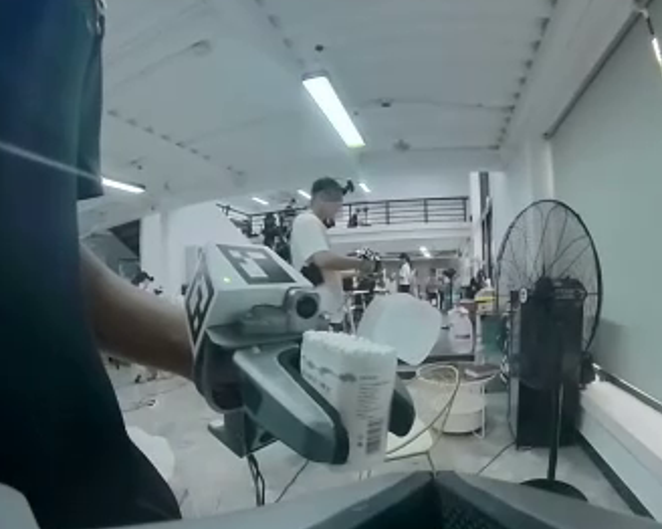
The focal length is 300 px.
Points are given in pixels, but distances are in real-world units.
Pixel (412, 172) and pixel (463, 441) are 333 cm apart.
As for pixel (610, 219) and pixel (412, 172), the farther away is pixel (412, 172).
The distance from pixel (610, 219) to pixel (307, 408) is 216 cm.
